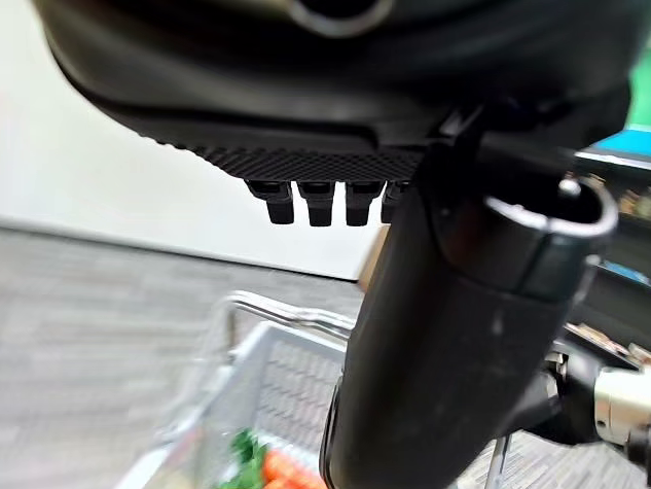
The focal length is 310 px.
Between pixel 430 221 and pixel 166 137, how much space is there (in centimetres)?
5.3

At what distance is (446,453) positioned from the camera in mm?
74

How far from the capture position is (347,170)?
0.083 meters

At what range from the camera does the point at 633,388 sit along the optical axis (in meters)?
0.239

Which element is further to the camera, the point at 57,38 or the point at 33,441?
the point at 33,441

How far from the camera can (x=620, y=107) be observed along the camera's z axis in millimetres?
48

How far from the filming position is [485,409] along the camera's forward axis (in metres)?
0.065

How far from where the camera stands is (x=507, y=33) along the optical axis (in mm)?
40

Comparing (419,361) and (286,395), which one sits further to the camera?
(286,395)

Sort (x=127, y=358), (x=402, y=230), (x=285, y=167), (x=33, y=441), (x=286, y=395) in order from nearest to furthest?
(x=402, y=230) < (x=285, y=167) < (x=286, y=395) < (x=33, y=441) < (x=127, y=358)

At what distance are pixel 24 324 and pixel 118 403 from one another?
1.445 feet

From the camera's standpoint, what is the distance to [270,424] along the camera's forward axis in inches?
20.43

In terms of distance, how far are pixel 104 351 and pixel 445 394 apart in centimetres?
124.9

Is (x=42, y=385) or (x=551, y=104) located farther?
(x=42, y=385)

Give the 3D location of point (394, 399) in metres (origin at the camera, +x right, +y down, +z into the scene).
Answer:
(0.016, 0.036, 0.070)

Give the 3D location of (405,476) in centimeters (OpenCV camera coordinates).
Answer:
(2.2, 6.4, 8.3)

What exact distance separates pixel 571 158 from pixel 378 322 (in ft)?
0.152

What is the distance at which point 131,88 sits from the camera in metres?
0.052

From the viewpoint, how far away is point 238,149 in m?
0.068

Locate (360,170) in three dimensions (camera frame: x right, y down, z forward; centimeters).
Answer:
(0.9, -1.9, 8.0)

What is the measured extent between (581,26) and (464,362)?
0.181ft

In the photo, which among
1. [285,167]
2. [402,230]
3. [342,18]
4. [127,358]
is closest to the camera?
[342,18]
